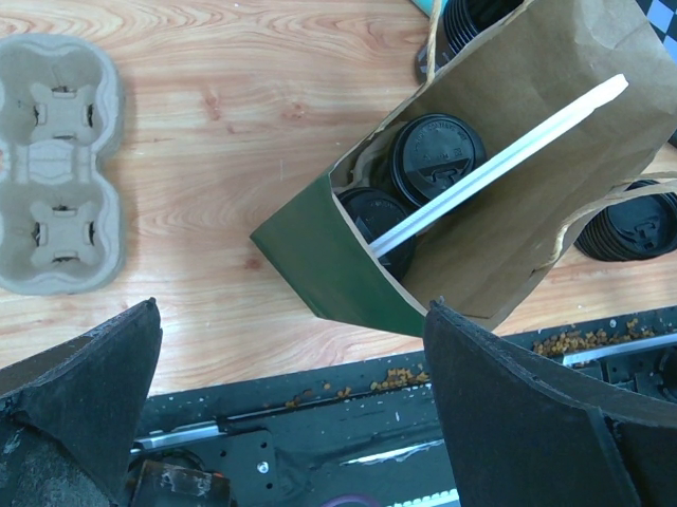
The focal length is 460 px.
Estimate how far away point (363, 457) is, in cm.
47.6
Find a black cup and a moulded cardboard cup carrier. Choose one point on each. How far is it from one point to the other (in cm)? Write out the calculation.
Black cup: at (435, 153), depth ≈ 39.1 cm
Moulded cardboard cup carrier: at (52, 245), depth ≈ 39.9 cm
Gap across the image ≈ 34.3 cm
Depth gap = 39.9 − 39.1 = 0.8 cm
Straight-line distance = √(gap across the image² + depth gap²) = √(34.3² + 0.8²) = 34.3 cm
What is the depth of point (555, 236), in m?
0.226
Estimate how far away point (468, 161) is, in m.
0.396
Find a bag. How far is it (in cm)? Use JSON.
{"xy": [566, 42], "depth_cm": 29.5}
